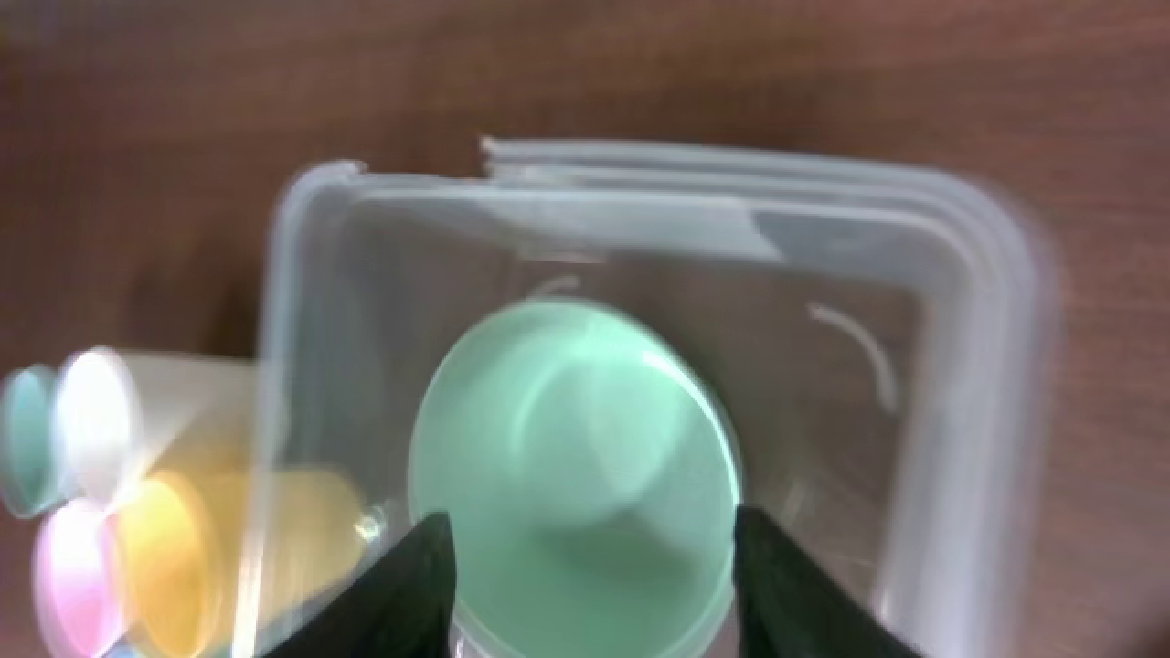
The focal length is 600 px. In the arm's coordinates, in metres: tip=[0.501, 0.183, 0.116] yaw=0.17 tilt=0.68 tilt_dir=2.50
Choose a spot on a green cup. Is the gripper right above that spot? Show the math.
Green cup: pixel (574, 465)
Going straight down, the gripper lands at: (759, 444)
Gap right in the image ≈ -0.065 m
Gap up in the image ≈ -0.011 m
Image right, in the arm's axes = (cos(yaw), sin(yaw)) = (cos(0.17), sin(0.17)) = (0.986, 0.169)
Image up, in the arm's axes = (-sin(yaw), cos(yaw)) = (-0.169, 0.986)
Move = gap right * image right + gap up * image up = -0.065 * (0.986, 0.169) + (-0.011) * (-0.169, 0.986) = (-0.062, -0.022) m
New position = tip + move = (0.501, 0.183) + (-0.062, -0.022) = (0.439, 0.161) m
Length of the move = sqrt((-0.062)^2 + (-0.022)^2) = 0.066 m
Lined up (within 0.02 m)? 0.066 >= 0.02, so no
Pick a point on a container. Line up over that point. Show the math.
Container: pixel (838, 280)
Going straight down, the gripper lands at: (759, 444)
Gap right in the image ≈ 0.026 m
Gap up in the image ≈ 0.055 m
Image right, in the arm's axes = (cos(yaw), sin(yaw)) = (cos(0.17), sin(0.17)) = (0.986, 0.169)
Image up, in the arm's axes = (-sin(yaw), cos(yaw)) = (-0.169, 0.986)
Move = gap right * image right + gap up * image up = 0.026 * (0.986, 0.169) + 0.055 * (-0.169, 0.986) = (0.016, 0.059) m
New position = tip + move = (0.501, 0.183) + (0.016, 0.059) = (0.517, 0.242) m
Length of the move = sqrt(0.016^2 + 0.059^2) = 0.061 m
Lined up before the move (within 0.02 m)? 0.061 >= 0.02, so no
